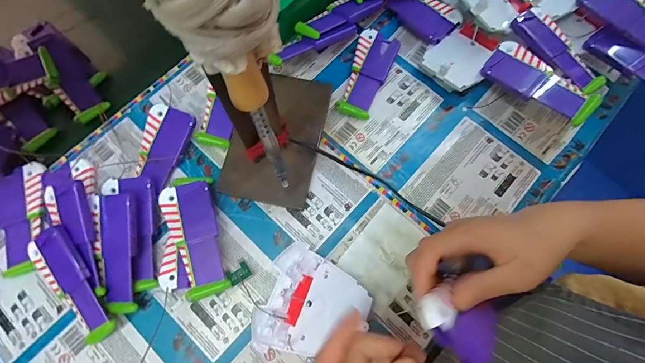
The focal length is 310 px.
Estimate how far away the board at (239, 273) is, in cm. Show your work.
Endpoints: (228, 280), (248, 266)
Real size ≈ 2.6 cm
Size in pixels = √((248 - 228)² + (280 - 266)²) = 24 px
Distance = focal length · real size / size in pixels = 310 · 2.6 / 24 = 33.6 cm
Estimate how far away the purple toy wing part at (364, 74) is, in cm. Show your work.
Endpoints: (378, 31), (341, 114)
Real size ≈ 11.5 cm
Size in pixels = √((378 - 341)² + (114 - 31)²) = 91 px
Distance = focal length · real size / size in pixels = 310 · 11.5 / 91 = 39.2 cm
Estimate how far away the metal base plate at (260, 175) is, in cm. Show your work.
Endpoints: (290, 76), (259, 202)
Real size ≈ 15.3 cm
Size in pixels = √((290 - 259)² + (202 - 76)²) = 130 px
Distance = focal length · real size / size in pixels = 310 · 15.3 / 130 = 36.5 cm
